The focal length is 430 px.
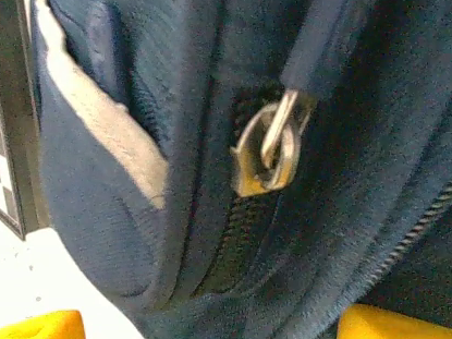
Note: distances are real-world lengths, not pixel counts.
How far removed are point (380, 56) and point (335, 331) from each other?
2.49 inches

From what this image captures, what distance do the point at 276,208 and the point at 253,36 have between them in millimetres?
31

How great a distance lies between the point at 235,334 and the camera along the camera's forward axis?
0.303 ft

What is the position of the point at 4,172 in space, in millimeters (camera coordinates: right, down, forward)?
(-260, 4, 486)

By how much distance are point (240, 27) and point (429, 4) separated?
0.078 ft

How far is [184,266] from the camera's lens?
82mm

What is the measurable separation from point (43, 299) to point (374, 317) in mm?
661

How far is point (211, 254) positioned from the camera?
0.264 ft

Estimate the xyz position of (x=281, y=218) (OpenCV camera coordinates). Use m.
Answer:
(0.010, 0.009, 0.077)

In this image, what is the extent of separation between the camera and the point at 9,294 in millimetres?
641

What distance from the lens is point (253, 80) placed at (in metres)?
0.06

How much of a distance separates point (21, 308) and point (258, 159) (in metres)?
0.70

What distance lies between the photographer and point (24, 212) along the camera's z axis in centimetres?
48.0

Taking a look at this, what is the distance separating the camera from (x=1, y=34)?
429mm

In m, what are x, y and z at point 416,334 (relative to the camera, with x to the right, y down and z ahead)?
(0.034, 0.029, 0.077)

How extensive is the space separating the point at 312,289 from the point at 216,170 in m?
0.03

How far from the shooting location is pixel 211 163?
6.9cm

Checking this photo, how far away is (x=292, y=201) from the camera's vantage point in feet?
0.24
